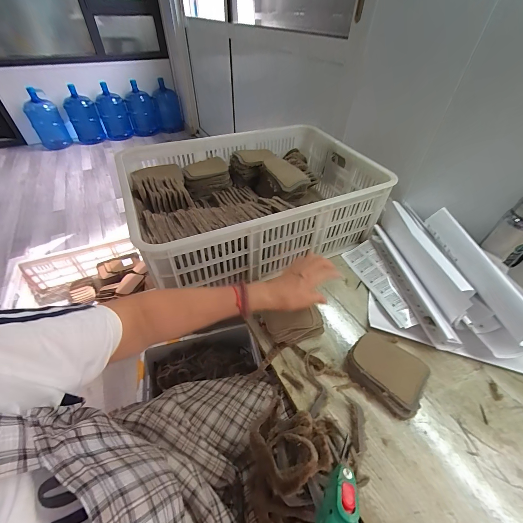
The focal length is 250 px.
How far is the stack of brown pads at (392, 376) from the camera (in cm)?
46.3
